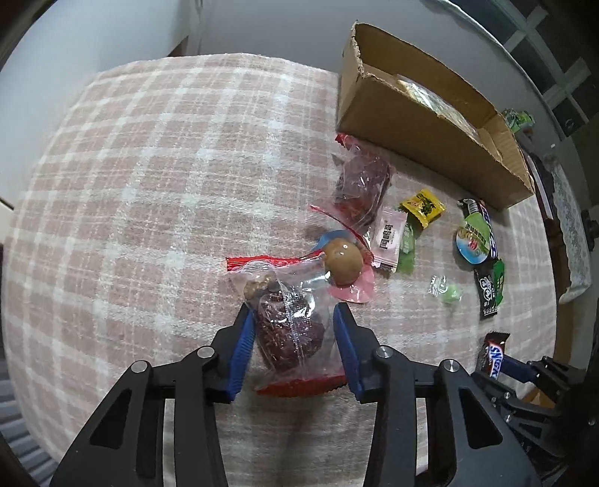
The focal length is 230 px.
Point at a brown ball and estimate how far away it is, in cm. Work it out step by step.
Pixel: (344, 259)
Edges: (332, 239), (354, 281)
Apparent size = sqrt((354 - 332)^2 + (281 - 239)^2) = 47 px
Actual size ≈ 2.9 cm
Distance from the camera = focal length * actual size / apparent size = 230 * 2.9 / 47 = 14.2 cm
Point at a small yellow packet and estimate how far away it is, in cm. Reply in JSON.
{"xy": [425, 206], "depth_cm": 16.4}
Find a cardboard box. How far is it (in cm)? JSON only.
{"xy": [375, 110], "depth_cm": 14.3}
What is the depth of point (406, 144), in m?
0.169
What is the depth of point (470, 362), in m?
0.145
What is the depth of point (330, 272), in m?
0.130
